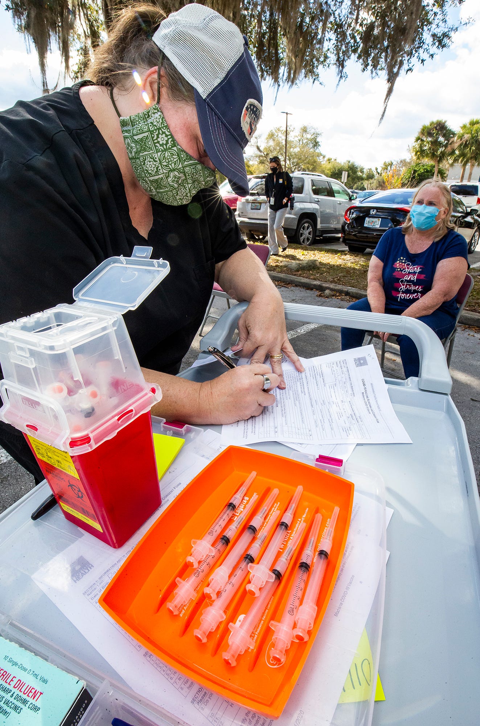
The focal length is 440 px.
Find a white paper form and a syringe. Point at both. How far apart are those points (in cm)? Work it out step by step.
White paper form: pixel (326, 405), depth ≈ 58.0 cm
Syringe: pixel (293, 599), depth ≈ 33.5 cm
Offset across the image ≈ 14.5 cm
Depth offset = 58.0 - 33.5 = 24.5 cm
Distance = √(offset across the image² + depth offset²) = √(14.5² + 24.5²) = 28.5 cm
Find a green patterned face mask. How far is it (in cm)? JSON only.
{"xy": [162, 159], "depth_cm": 58.6}
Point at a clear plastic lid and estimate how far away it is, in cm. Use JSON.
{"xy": [122, 281], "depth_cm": 39.4}
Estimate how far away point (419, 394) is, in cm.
57.6
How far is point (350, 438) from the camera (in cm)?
51.6
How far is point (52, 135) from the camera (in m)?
0.511
